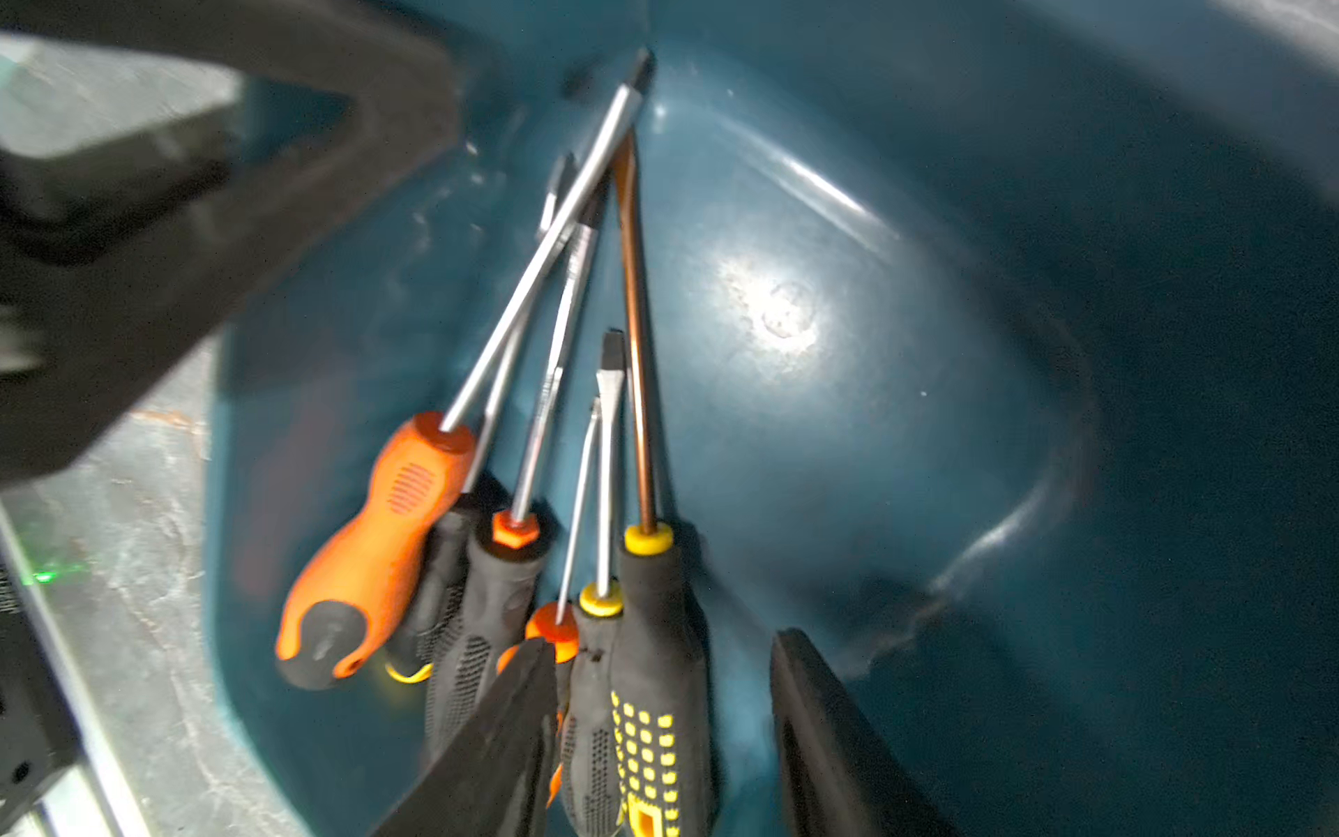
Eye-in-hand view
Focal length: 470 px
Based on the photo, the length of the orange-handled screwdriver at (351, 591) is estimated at 9.5 centimeters.
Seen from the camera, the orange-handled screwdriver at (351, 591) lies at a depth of 13.4 centimeters.
